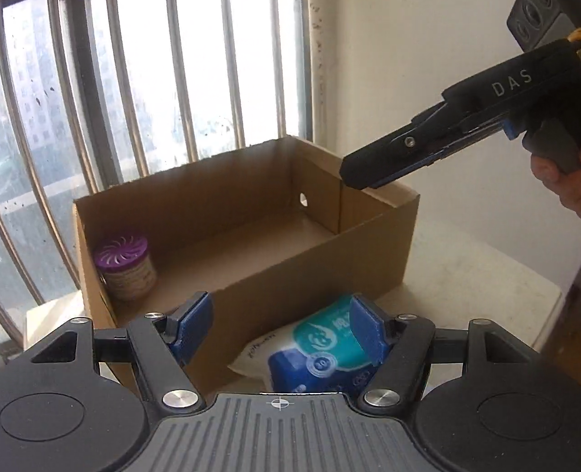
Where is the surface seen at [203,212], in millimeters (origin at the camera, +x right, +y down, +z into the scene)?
(-120, -31, 461)

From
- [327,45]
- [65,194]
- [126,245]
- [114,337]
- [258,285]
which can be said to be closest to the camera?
[114,337]

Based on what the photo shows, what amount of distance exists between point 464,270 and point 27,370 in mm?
465

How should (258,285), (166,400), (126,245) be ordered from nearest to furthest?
(166,400)
(258,285)
(126,245)

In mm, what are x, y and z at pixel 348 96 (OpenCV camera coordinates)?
(171, -402, 933)

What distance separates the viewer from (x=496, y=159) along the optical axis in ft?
2.047

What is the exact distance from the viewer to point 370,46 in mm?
782

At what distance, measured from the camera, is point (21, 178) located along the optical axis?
56.9 cm

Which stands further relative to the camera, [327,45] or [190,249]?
[327,45]

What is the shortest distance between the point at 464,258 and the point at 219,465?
18.34 inches

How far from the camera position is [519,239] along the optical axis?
2.103 feet

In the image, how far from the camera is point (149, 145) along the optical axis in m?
0.745

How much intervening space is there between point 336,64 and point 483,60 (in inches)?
18.29

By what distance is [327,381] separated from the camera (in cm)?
24.0

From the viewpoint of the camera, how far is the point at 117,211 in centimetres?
38.8

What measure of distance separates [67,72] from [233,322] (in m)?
0.626

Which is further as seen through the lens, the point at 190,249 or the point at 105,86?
the point at 105,86

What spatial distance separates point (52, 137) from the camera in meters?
0.590

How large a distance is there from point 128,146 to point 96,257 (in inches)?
16.77

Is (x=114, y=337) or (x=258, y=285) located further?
(x=258, y=285)

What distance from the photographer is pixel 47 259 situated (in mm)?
686

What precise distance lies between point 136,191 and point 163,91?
417mm

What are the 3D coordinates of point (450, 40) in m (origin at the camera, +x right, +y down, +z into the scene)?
(0.350, -0.417, 0.596)
